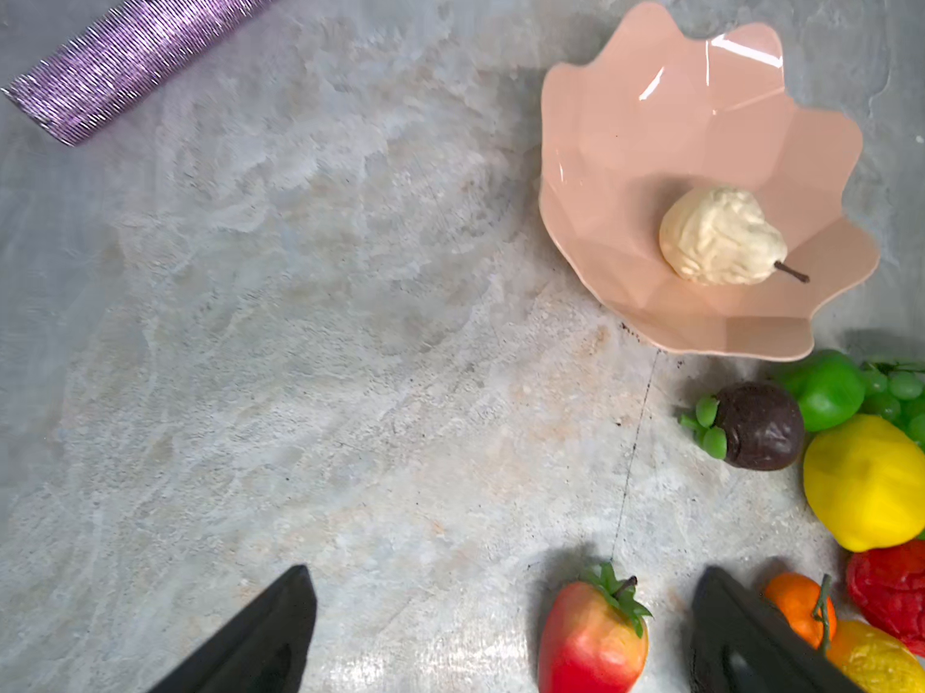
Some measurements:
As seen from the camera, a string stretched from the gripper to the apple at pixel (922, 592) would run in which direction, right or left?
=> right
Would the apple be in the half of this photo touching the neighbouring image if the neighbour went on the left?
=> no
